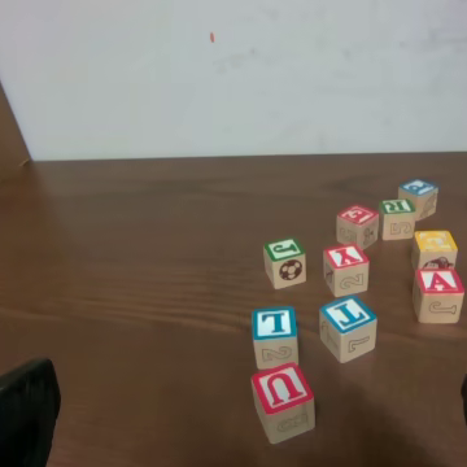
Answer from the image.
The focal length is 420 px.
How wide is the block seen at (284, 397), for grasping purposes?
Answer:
I'd say 33 millimetres.
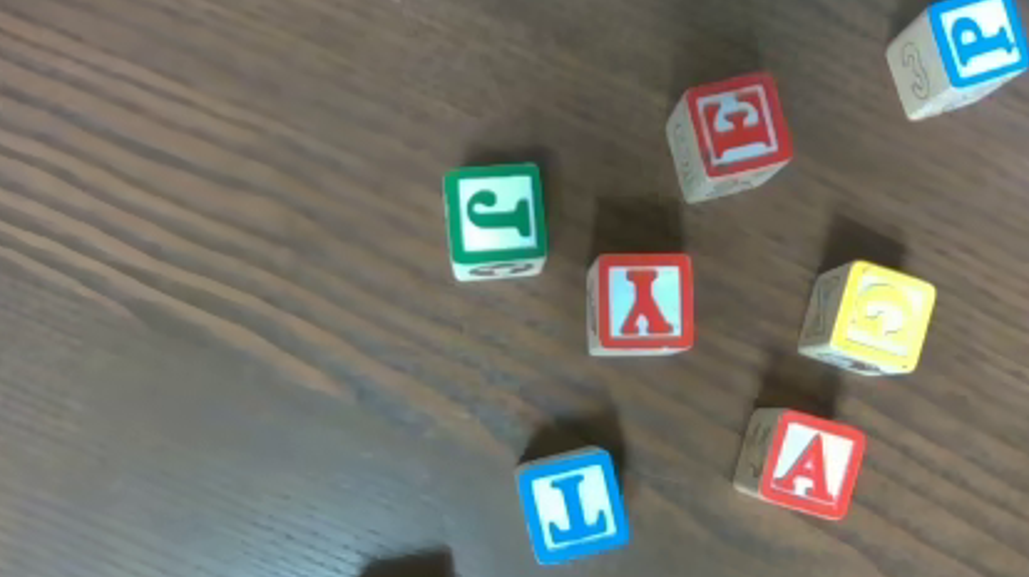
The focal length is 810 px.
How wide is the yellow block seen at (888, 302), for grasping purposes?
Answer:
I'd say 29 millimetres.
